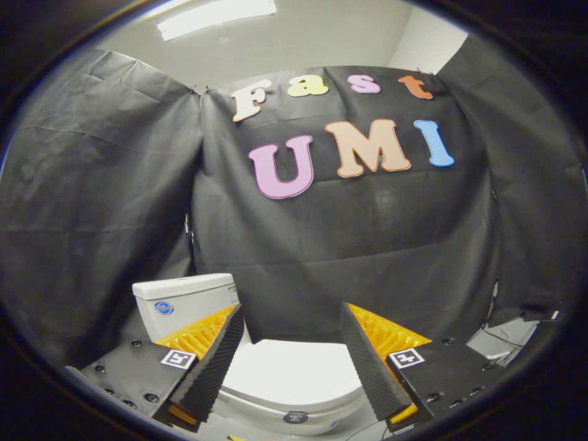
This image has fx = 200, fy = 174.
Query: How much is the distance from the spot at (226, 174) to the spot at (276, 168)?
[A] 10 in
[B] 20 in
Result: [A]
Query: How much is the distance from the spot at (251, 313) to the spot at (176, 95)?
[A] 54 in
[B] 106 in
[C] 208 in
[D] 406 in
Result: [A]
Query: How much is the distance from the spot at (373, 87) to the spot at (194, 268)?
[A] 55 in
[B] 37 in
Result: [A]
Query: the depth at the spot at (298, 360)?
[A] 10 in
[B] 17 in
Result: [B]
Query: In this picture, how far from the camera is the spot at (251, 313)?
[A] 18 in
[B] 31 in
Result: [B]
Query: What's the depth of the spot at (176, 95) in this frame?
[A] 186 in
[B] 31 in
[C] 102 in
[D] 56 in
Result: [B]
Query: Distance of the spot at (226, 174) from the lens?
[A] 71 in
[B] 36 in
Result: [B]
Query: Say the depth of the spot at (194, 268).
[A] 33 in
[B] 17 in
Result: [A]
